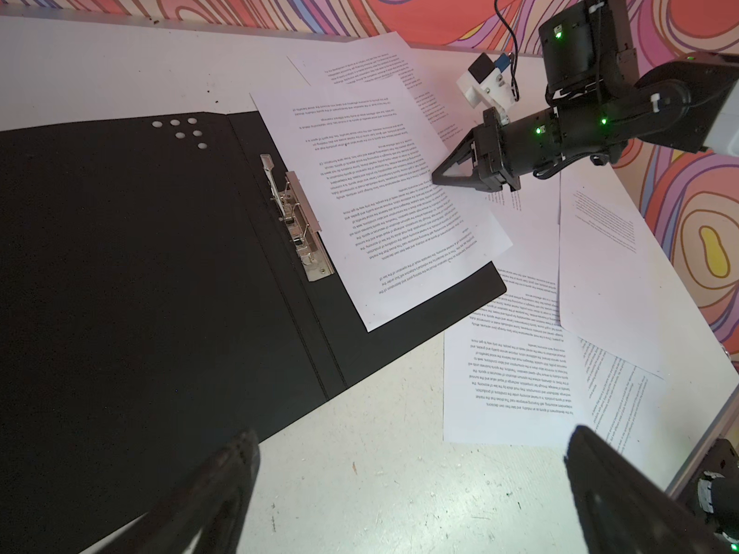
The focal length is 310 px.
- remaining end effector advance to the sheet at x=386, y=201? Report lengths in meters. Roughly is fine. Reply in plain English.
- The forward distance from the fingertips along the gripper's axis to the sheet at x=386, y=201 is 0.32 m.
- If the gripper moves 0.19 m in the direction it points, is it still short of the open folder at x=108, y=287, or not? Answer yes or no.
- No
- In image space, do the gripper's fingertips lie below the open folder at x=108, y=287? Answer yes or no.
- Yes.
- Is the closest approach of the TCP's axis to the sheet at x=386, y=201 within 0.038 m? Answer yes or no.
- Yes
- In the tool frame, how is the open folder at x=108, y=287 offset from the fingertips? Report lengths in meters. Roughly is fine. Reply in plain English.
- In the tool frame, the offset from the fingertips to the open folder at x=108, y=287 is 0.24 m left, 0.03 m down and 0.16 m forward.
